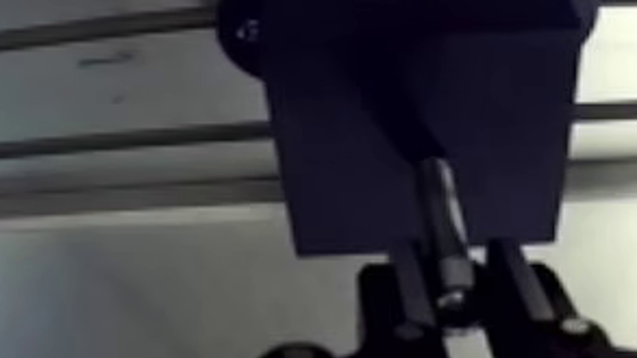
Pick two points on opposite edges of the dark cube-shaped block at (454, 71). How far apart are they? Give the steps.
Actual size ≈ 7.4 cm
Endpoints: (262, 82), (577, 64)
Size in the image = √((577 − 262)² + (82 − 64)²) = 316 px
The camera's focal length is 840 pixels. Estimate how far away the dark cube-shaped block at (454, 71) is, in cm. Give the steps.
Distance from the camera = focal length × actual size / size in the image = 840 × 7.4 / 316 = 19.7 cm
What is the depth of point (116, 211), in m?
0.319
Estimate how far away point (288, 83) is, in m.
0.193
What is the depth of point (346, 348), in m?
0.379
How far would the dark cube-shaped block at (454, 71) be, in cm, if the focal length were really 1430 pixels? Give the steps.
Distance from the camera = focal length × actual size / size in the image = 1430 × 7.4 / 316 = 33.5 cm
